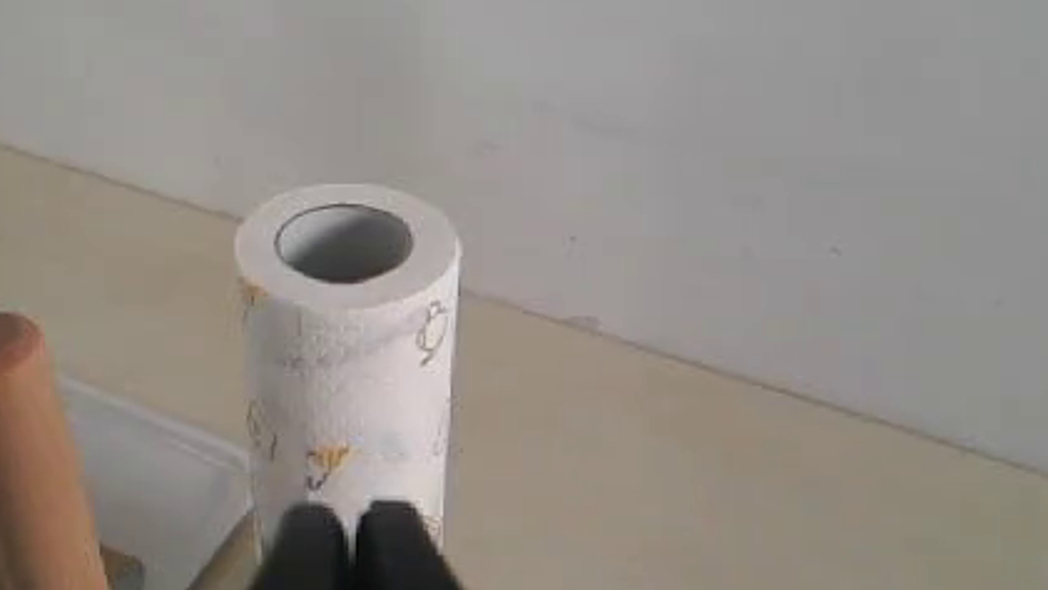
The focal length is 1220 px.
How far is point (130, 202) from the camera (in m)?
0.910
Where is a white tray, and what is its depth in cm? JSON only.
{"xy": [168, 484], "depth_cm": 68.4}
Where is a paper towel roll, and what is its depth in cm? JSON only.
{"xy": [349, 265], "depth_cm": 47.7}
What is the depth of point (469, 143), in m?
0.739
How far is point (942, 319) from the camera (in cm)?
65.0
